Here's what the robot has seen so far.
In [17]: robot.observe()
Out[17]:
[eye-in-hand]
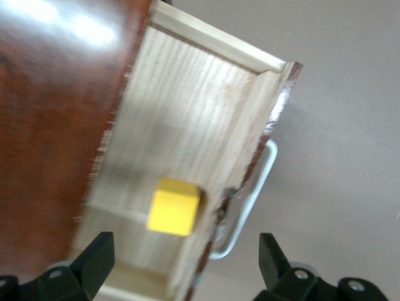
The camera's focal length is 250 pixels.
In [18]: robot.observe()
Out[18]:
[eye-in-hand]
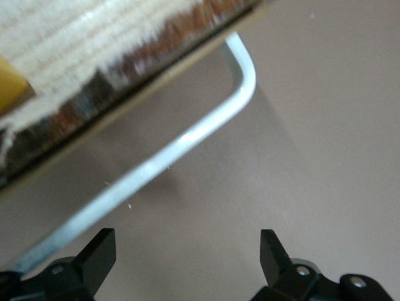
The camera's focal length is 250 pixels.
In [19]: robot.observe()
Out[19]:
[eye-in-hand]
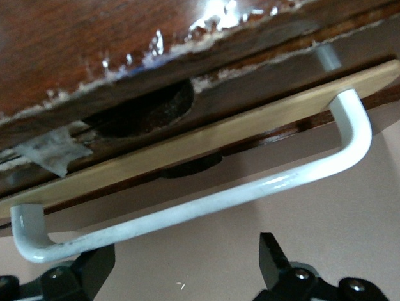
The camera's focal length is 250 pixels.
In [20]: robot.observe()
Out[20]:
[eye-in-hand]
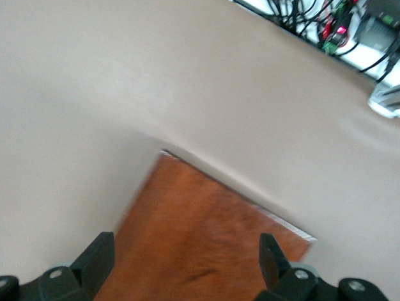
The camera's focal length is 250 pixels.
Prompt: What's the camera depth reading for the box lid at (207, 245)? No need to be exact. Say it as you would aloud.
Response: Fourteen inches

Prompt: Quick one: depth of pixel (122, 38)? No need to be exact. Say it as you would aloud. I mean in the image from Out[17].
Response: Eight inches

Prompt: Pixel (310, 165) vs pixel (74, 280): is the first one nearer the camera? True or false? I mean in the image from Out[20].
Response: False

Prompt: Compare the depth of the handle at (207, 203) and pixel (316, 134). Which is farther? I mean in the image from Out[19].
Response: Pixel (316, 134)

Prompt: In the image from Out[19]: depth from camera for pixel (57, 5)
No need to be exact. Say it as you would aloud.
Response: Three inches

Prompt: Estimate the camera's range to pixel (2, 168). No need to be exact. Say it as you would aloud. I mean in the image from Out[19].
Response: Three inches

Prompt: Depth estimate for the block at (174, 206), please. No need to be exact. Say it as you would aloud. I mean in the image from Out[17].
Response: Eleven inches

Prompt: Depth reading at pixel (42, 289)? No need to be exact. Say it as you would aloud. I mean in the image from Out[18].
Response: Four inches

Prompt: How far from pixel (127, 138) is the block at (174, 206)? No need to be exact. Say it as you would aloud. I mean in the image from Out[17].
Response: Four inches

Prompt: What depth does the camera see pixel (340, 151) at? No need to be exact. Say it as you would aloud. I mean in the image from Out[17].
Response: Seventeen inches

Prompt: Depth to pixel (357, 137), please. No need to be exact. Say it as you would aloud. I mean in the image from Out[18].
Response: Twelve inches

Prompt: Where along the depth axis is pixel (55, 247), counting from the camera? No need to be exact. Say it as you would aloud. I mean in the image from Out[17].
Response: Nine inches

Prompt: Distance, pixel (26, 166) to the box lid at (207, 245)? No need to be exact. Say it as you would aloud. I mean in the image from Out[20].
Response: Twenty inches

